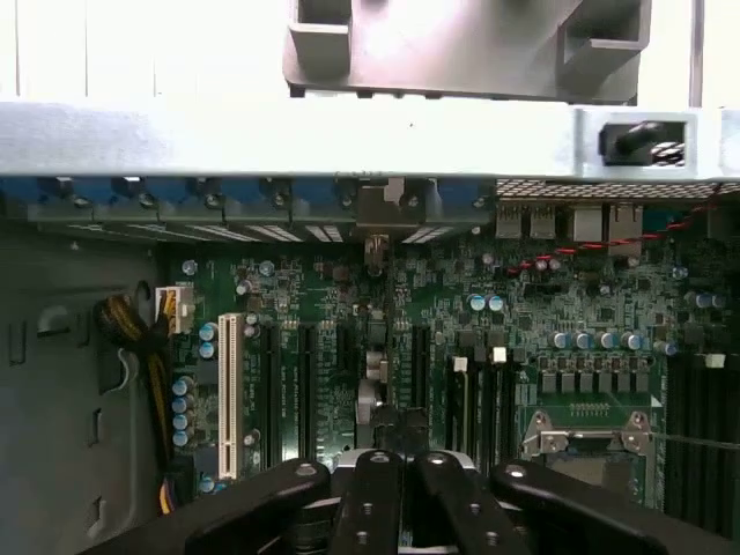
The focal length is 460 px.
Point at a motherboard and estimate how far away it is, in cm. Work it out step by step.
Position in the image: (530, 349)
Endpoints: (175, 349), (669, 364)
Size in the image = √((669 - 175)² + (364 - 349)²) = 494 px
Physical size ≈ 27.4 cm
Distance = focal length × physical size / size in the image = 460 × 27.4 / 494 = 25.5 cm
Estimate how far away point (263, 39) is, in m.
0.263
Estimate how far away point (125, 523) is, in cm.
21.5
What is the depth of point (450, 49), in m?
0.261
